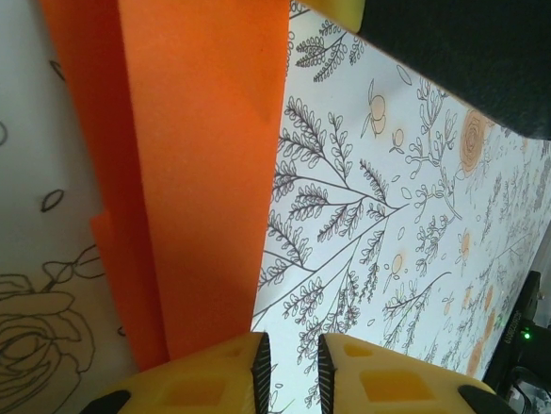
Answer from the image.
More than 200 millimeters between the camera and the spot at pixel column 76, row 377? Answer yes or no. no
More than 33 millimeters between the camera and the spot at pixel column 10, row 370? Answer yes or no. yes
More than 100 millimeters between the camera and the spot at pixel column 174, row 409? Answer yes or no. no
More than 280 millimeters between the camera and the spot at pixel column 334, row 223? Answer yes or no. no
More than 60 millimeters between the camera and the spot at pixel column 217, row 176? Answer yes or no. yes
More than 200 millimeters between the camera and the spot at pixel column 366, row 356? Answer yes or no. no
